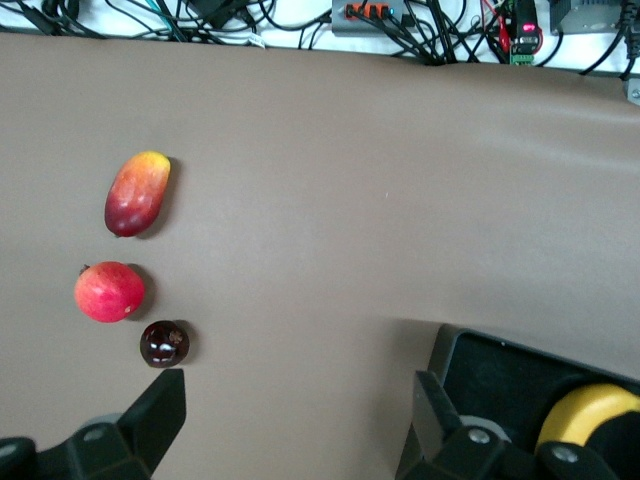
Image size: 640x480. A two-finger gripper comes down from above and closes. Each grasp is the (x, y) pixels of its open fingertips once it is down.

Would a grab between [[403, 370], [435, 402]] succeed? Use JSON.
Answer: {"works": false, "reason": "misses"}

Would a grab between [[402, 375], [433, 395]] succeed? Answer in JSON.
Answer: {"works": false, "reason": "misses"}

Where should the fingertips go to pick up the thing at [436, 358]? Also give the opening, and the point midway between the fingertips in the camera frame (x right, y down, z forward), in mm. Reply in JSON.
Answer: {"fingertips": [[432, 336], [456, 354]], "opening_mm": 33, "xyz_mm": [136, 114, 434]}

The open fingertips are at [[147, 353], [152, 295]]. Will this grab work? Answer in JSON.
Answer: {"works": false, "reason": "slips"}

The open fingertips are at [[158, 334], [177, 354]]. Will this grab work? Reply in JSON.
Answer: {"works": false, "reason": "too_narrow"}

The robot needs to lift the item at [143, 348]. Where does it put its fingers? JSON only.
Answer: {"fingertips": [[158, 313], [181, 370]]}

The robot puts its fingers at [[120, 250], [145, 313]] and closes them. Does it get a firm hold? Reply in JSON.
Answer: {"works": false, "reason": "slips"}

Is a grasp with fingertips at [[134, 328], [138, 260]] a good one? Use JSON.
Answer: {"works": false, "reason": "slips"}

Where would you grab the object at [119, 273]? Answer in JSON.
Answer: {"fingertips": [[107, 257], [114, 326]]}

